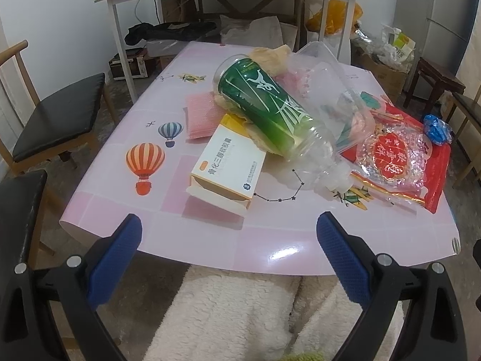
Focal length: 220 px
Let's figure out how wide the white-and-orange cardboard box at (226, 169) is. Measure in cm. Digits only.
7.4

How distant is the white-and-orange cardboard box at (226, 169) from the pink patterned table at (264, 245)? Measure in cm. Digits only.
9.7

